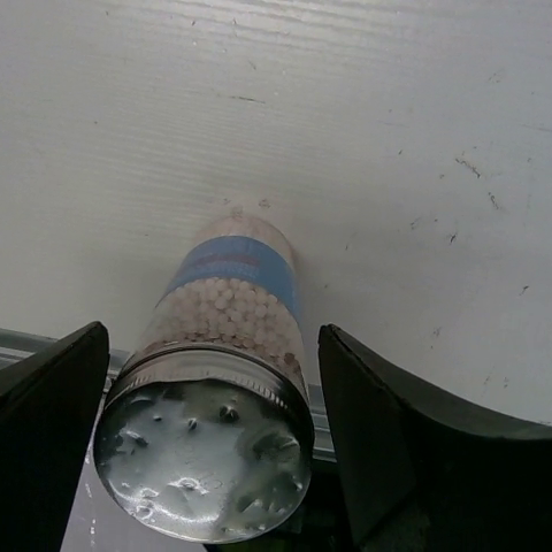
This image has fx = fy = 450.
Euclidean distance to the silver-lidded container seen at x=205, y=431 from fingertips: 4.4 cm
